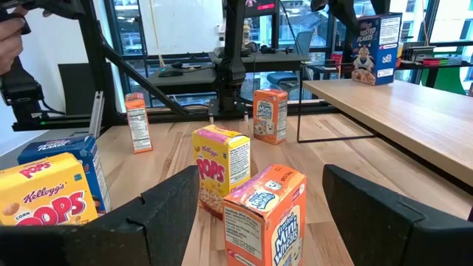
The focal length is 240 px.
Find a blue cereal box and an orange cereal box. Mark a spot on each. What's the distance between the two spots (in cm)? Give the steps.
Blue cereal box: pixel (377, 40), depth ≈ 42.7 cm
Orange cereal box: pixel (45, 191), depth ≈ 23.8 cm
Offset in the image plane ≈ 49.6 cm
Depth offset = 42.7 - 23.8 = 18.9 cm
Straight-line distance = √(offset in the image plane² + depth offset²) = √(49.6² + 18.9²) = 53.1 cm
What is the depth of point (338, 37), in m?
3.491
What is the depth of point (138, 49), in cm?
343.9
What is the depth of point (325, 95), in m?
0.410
